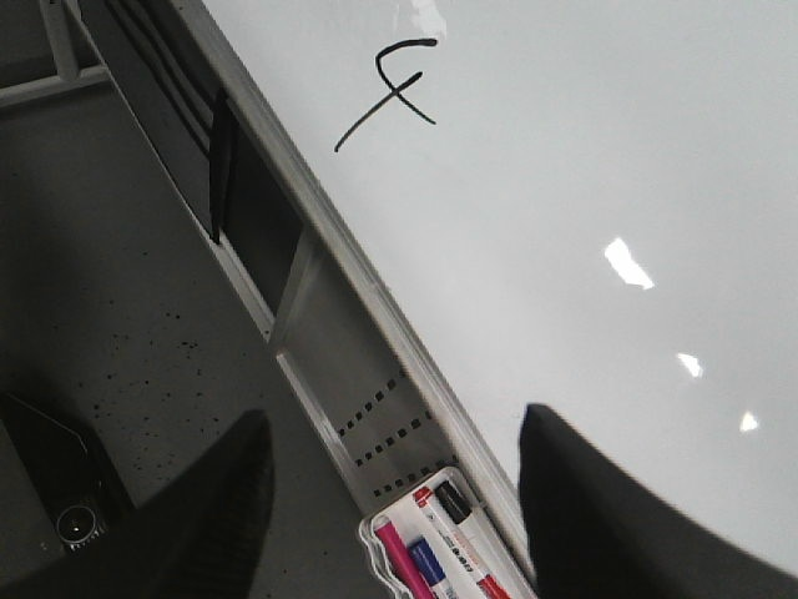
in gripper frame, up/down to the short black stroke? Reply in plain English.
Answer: 7.8 cm up in the tool frame.
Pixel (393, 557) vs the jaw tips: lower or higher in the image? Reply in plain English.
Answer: Pixel (393, 557) is lower in the image.
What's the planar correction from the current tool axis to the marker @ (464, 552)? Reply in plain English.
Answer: It's 5.0 cm right and 28.7 cm down in the gripper's frame.
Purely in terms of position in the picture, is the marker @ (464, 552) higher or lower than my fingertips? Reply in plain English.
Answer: In the picture, the marker @ (464, 552) appears lower than the fingertips.
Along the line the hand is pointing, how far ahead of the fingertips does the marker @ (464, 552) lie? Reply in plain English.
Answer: Around 27.3 cm to go.
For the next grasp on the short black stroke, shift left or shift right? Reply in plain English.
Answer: Pretty sure it's right.
